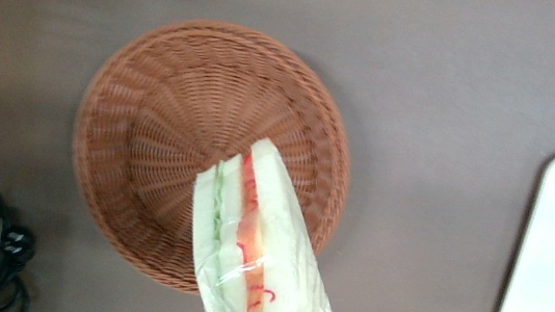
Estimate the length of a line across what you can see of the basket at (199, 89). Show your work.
True span ≈ 28.8 cm
Opposite edges: (83, 192), (336, 107)
Span in the image = sqrt((336 - 83)^2 + (192 - 107)^2) = 267 px
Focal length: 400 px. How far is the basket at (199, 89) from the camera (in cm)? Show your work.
Depth = focal length * true span / span in the image = 400 * 28.8 / 267 = 43.1 cm
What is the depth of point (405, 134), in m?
0.47
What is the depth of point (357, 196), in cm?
48.9
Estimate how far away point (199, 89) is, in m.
0.44
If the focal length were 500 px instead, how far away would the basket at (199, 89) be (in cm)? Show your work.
Depth = focal length * true span / span in the image = 500 * 28.8 / 267 = 53.9 cm
